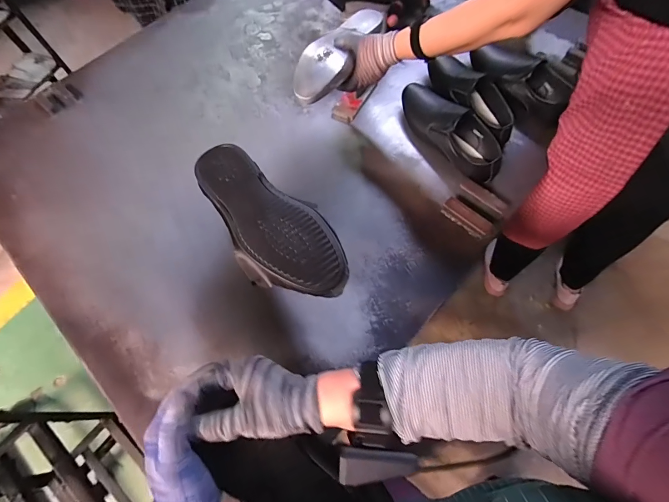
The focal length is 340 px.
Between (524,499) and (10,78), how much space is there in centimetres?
231.6

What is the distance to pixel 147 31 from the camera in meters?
1.059

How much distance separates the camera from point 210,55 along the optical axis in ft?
3.158

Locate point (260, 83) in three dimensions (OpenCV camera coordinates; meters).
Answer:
(-0.197, -0.447, 0.894)

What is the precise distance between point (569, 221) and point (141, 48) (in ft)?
4.192

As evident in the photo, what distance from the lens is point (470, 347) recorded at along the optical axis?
0.310 m

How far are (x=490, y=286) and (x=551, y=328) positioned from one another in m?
0.275

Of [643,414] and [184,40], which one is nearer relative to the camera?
[643,414]

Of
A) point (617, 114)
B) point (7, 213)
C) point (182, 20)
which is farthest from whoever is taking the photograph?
point (182, 20)

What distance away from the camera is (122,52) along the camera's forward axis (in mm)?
1019

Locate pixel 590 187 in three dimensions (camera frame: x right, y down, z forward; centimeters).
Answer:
(52.4, -12.9, 68.2)

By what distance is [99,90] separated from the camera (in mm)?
940

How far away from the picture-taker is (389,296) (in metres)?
0.641

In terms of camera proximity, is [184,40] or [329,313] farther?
[184,40]

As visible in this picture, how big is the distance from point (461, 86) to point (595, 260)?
836 mm

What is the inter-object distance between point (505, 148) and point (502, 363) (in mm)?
632

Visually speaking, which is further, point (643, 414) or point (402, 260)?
point (402, 260)

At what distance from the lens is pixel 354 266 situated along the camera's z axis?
66.9cm

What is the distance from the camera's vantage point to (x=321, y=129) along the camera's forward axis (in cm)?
84.1

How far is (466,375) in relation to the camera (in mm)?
293

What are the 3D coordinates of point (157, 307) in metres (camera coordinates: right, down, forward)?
(-0.351, 0.113, 0.673)

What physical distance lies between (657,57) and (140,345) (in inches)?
38.79

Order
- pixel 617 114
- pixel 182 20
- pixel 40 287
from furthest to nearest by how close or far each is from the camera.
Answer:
1. pixel 182 20
2. pixel 40 287
3. pixel 617 114
